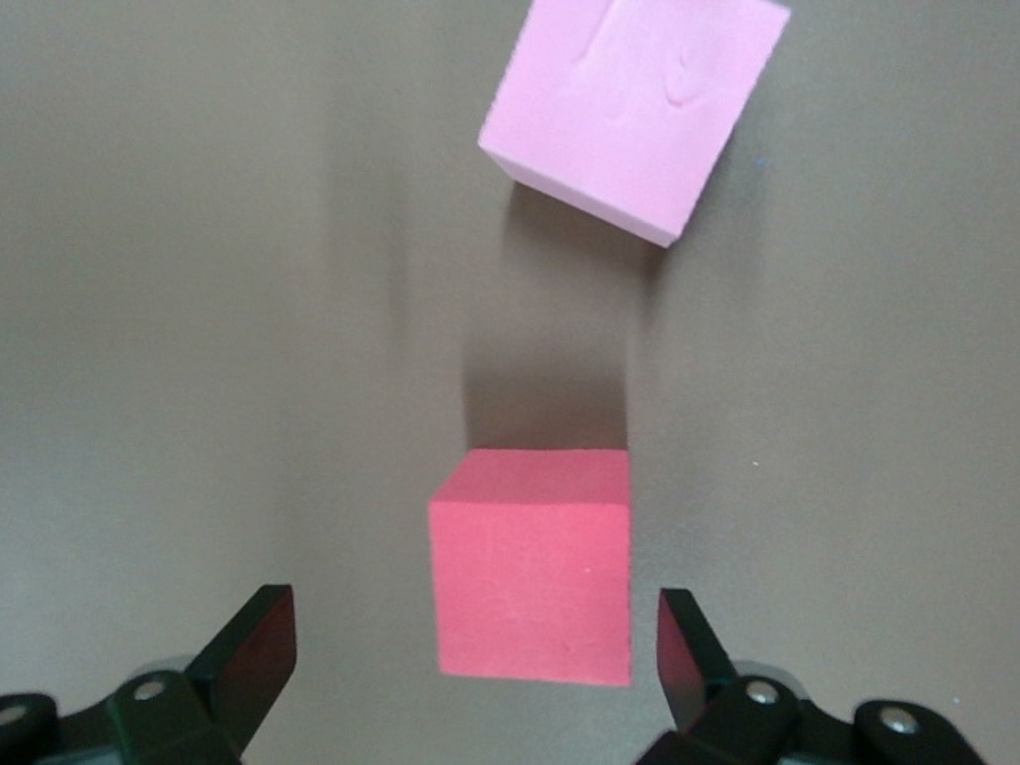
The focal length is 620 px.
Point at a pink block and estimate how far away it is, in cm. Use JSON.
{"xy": [638, 104], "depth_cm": 16.2}
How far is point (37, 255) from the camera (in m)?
0.264
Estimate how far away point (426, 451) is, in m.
0.251
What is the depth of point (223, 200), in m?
0.247
